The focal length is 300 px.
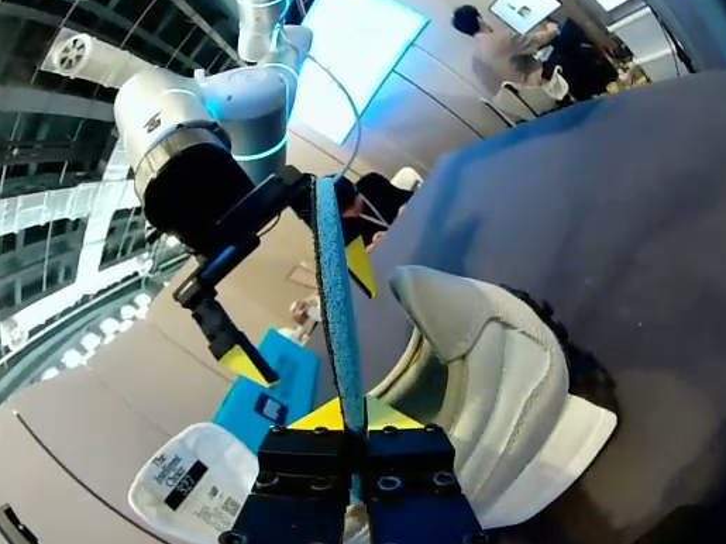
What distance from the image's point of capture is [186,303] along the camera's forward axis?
0.19 meters

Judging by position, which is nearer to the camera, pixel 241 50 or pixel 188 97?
pixel 188 97

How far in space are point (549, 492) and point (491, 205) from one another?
35.2 cm

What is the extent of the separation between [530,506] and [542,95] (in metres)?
2.00

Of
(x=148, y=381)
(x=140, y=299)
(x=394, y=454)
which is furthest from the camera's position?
(x=140, y=299)

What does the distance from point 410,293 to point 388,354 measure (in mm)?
290

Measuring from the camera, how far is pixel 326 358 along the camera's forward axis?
635mm

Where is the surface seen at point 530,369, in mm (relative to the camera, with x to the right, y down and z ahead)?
(62, 36, 94)

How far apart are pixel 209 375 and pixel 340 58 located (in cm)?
242.7

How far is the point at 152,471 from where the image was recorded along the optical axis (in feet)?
0.33

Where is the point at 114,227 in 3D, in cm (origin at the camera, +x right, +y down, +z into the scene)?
(-465.4, -89.6, 414.1)

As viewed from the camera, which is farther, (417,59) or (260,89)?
(417,59)

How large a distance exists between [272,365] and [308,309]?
114.1 centimetres

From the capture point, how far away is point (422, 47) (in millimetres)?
1465

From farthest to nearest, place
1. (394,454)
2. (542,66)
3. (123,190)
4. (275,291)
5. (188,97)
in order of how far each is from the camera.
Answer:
(123,190), (275,291), (542,66), (188,97), (394,454)

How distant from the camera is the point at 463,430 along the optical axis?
86mm

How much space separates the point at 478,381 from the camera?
0.292 ft

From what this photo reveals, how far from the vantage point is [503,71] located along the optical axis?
139.1 cm

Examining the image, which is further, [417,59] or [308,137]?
[308,137]

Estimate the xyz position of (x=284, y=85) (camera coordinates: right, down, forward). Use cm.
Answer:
(-9.1, -22.2, 29.4)

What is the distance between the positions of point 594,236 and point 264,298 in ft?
8.76

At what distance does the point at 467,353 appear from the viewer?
9.3 cm

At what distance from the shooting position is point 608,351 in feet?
0.39
